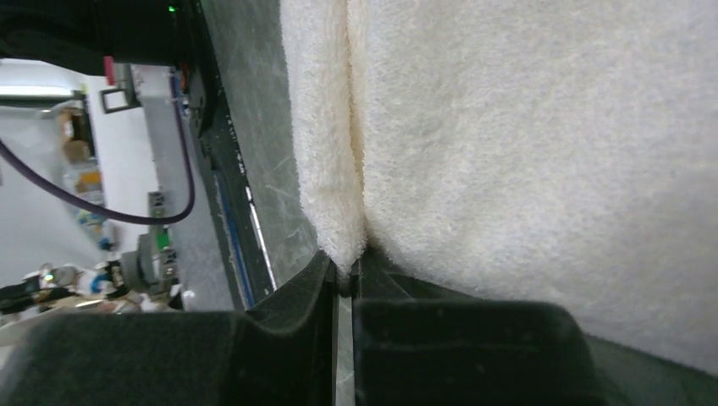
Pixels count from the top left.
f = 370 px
sideways offset the towel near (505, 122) vs gripper
A) 0.039 meters right
B) 0.039 meters left

A) 0.039 meters right

